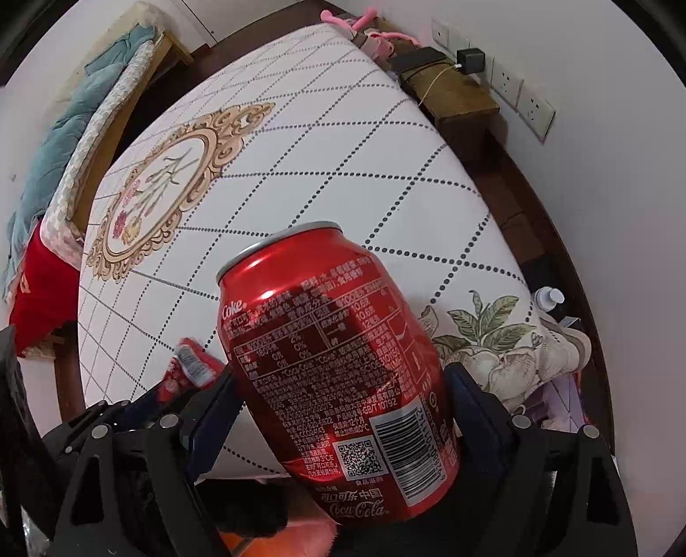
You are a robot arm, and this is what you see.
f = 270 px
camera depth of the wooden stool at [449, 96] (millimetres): 453
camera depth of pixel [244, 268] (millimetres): 87
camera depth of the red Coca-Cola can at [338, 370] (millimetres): 79
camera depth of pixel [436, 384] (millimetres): 89
